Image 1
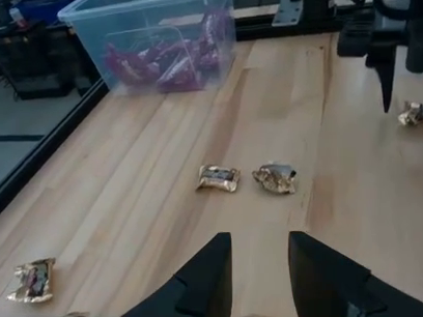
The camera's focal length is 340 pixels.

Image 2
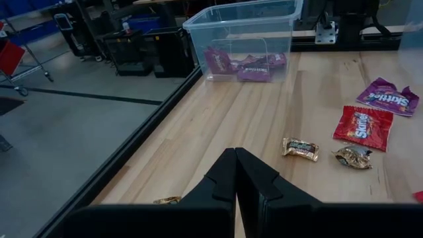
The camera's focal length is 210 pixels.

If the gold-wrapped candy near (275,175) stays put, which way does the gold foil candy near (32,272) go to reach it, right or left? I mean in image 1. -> right
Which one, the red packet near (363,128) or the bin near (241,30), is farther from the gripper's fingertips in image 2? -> bin
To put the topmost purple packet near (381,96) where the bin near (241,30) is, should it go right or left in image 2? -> left
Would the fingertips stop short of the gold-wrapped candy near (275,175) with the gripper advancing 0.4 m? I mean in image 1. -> No
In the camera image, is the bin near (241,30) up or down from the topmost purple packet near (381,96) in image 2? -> up
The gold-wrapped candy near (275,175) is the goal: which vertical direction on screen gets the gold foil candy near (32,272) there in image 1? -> up
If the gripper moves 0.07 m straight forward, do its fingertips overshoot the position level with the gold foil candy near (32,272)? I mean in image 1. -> No
